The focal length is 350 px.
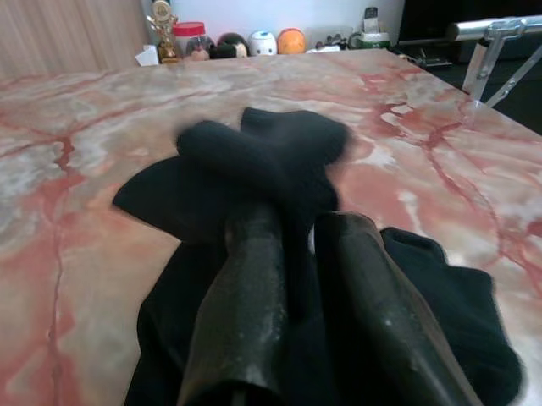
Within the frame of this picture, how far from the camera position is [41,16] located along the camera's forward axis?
2.338ft

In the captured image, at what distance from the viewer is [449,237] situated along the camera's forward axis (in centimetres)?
22.2

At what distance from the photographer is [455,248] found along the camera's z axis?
21.3 cm

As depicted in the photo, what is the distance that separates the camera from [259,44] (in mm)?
1315

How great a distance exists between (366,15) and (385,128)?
4.378ft

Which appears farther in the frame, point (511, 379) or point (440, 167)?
point (440, 167)

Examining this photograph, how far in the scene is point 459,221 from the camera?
0.237 m

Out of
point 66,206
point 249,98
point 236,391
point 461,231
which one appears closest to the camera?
point 236,391

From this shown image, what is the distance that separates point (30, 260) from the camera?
0.718 feet

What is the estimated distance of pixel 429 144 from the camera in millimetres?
336

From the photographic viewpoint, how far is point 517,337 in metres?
0.161

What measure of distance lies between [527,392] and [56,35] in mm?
926

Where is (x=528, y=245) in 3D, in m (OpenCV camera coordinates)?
(0.165, 0.027, 0.219)

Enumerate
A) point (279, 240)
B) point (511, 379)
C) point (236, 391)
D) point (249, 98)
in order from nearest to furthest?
point (236, 391)
point (279, 240)
point (511, 379)
point (249, 98)

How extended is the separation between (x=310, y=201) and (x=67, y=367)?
143 millimetres

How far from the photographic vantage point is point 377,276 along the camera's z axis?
6.4 centimetres

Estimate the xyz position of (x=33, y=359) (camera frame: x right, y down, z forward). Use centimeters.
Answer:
(-11.2, 7.3, 16.1)

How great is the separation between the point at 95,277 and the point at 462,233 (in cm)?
23.3

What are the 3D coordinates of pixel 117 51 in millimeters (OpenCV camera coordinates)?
(-396, -390, 874)

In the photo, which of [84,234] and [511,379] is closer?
[511,379]

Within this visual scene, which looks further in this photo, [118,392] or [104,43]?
[104,43]

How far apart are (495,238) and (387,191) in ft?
0.256

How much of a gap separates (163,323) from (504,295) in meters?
0.177
